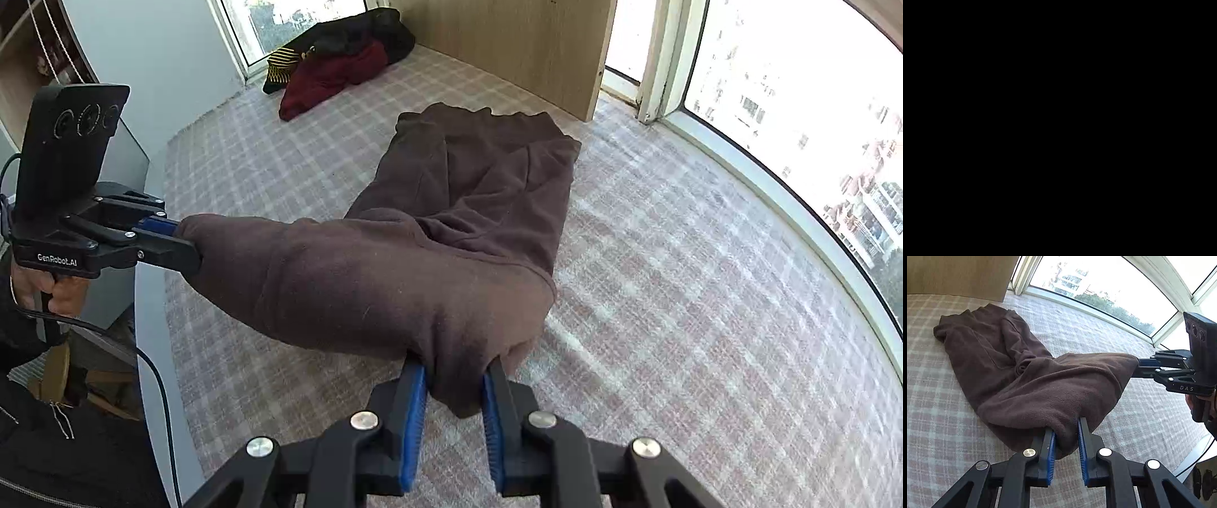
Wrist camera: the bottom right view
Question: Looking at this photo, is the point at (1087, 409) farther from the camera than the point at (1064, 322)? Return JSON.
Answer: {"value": false}

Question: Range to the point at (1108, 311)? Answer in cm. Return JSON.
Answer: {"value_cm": 75.9}

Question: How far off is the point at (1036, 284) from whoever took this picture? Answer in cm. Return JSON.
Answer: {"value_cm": 54.6}

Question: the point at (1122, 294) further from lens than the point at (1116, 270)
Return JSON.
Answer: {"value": true}

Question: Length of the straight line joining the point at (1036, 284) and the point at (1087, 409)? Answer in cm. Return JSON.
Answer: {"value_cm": 60.1}

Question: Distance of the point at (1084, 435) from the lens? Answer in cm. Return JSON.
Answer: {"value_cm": 10.2}

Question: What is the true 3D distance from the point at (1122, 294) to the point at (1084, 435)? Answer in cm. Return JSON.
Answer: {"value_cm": 80.8}

